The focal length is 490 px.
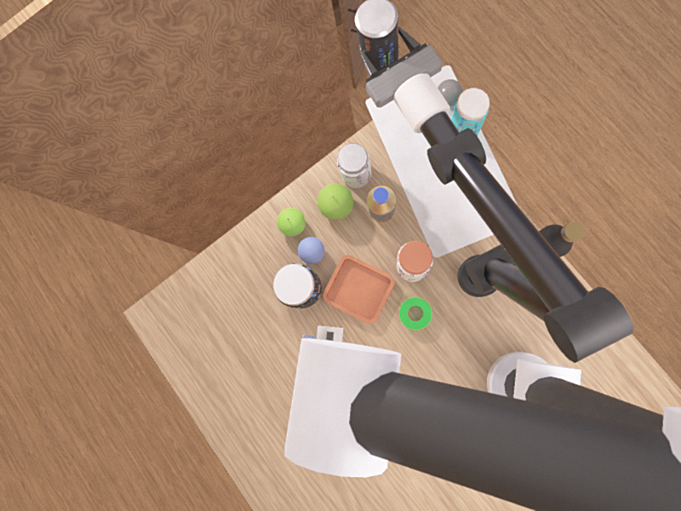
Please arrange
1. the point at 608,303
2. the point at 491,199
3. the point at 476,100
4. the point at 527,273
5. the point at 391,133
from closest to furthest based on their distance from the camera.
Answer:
1. the point at 608,303
2. the point at 527,273
3. the point at 491,199
4. the point at 476,100
5. the point at 391,133

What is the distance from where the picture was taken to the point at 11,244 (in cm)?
214.4

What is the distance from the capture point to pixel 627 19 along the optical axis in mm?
1994

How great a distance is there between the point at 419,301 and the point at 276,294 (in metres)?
0.290

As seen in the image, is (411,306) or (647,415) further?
(411,306)

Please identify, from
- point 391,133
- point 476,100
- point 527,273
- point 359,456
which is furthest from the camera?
point 391,133

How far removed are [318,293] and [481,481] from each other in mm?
665

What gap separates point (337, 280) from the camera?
103.2 centimetres

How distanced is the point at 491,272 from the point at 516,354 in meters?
0.233

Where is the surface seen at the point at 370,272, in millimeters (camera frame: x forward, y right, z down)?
(1027, 64, 35)

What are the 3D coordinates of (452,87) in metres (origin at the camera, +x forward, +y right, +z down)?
(1.009, 0.232, -0.348)

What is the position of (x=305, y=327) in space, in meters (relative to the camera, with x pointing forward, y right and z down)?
(1.029, -0.075, 0.152)

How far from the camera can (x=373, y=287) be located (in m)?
1.022

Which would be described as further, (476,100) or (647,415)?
(476,100)

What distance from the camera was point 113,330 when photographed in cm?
204.0

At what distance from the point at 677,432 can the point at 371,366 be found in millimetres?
223

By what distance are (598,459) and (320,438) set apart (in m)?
0.214

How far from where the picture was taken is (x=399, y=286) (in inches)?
40.15

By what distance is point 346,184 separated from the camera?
41.49 inches

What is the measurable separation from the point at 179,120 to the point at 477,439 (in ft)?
3.649

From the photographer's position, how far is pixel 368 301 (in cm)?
101.9

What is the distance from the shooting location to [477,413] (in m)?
0.369
